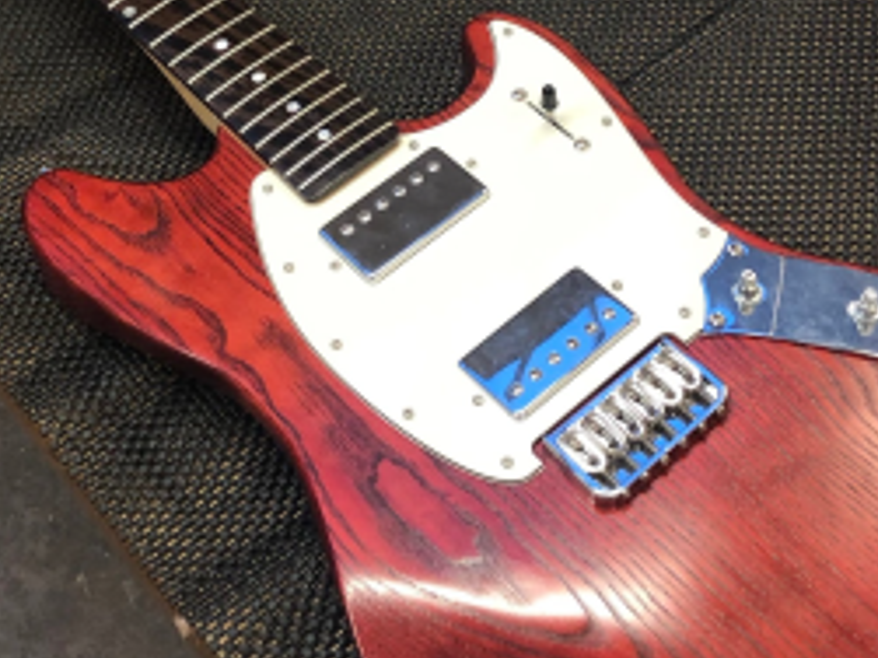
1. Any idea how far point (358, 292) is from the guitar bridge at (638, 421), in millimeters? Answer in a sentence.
A straight line from point (358, 292) to the guitar bridge at (638, 421) would be 137 mm long.
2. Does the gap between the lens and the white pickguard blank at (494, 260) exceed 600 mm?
yes
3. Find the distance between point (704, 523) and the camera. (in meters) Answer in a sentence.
Point (704, 523) is at a depth of 0.747 m.
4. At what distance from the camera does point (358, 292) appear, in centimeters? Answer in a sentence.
The camera sees point (358, 292) at a depth of 82.4 cm.
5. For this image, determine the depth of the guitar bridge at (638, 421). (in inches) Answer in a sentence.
Along the camera's viewing axis, the guitar bridge at (638, 421) is 30.2 in out.
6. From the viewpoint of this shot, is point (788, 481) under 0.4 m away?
no
